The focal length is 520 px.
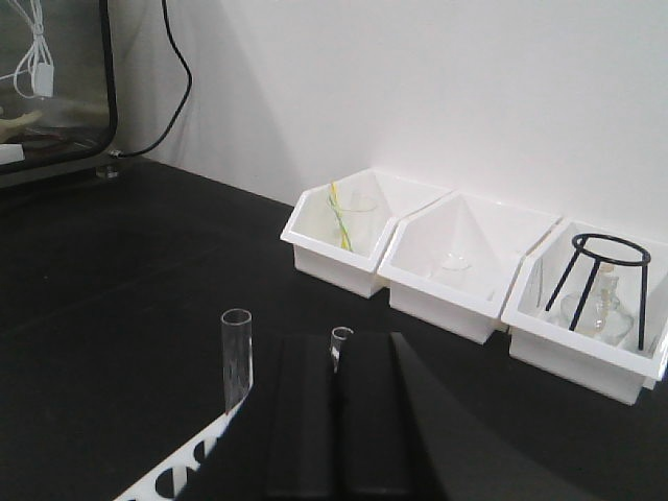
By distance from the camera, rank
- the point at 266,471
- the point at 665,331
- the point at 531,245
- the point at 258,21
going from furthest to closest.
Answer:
the point at 258,21
the point at 531,245
the point at 665,331
the point at 266,471

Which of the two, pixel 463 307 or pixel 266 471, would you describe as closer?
pixel 266 471

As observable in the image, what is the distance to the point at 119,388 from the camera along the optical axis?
1.737 ft

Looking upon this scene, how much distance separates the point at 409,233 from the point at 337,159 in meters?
0.307

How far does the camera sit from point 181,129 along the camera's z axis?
1.152m

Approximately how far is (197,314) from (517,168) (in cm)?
49.1

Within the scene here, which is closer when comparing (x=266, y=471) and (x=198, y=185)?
(x=266, y=471)

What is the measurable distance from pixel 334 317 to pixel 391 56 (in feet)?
1.395

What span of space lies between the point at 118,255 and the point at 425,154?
51.1cm

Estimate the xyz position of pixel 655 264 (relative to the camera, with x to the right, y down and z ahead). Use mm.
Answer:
(406, 38, 656)

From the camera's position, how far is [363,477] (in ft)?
0.238

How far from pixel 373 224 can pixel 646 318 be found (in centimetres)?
39.7

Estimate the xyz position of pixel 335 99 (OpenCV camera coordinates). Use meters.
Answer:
(0.004, -0.235, 0.902)

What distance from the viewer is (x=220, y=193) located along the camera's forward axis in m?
1.123

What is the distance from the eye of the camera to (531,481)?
0.220ft

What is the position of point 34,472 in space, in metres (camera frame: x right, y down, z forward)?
(-0.244, 0.195, 0.425)

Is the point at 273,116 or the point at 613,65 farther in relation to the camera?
the point at 273,116

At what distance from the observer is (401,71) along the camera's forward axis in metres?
0.816

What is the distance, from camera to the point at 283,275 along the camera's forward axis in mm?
796

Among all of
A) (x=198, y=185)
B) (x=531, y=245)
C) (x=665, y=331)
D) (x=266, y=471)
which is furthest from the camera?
(x=198, y=185)

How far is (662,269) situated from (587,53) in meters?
0.288

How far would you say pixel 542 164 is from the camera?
728 mm

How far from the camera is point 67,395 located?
0.515 meters
